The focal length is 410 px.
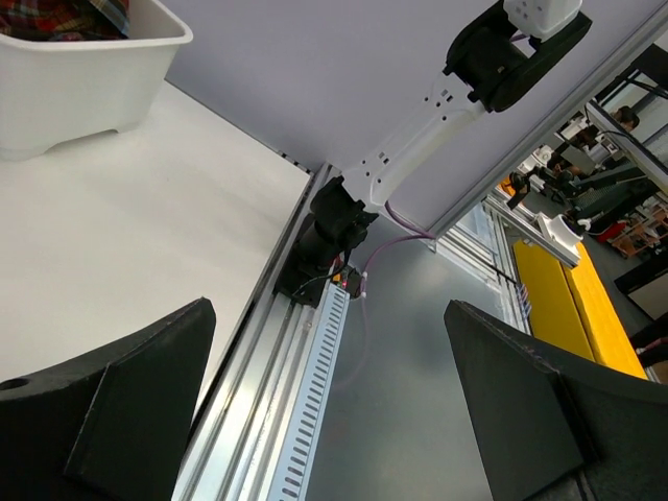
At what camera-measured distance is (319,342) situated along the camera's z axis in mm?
567

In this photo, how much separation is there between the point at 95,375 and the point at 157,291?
43.3cm

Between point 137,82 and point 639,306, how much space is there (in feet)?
16.81

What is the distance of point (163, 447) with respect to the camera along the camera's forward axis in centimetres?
10.4

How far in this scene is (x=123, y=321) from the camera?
0.43m

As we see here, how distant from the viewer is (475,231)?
1121 millimetres

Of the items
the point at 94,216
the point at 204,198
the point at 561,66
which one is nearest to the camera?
the point at 94,216

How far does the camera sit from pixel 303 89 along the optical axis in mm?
809

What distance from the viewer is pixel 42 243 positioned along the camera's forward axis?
0.44 meters

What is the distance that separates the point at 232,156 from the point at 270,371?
41.1 centimetres

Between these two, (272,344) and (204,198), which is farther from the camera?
(204,198)

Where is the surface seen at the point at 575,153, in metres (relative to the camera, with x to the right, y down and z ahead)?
(0.544, -0.227, 0.913)

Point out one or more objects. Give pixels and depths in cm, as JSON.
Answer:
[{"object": "metal rail", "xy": [283, 396], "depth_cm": 48.3}]

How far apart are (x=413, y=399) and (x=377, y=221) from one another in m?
0.39

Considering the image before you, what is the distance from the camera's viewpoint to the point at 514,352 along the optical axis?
3.68 inches

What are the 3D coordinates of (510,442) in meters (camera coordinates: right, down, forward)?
(0.041, 0.044, 0.095)

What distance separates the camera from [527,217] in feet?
4.60

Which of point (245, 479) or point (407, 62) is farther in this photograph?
point (407, 62)
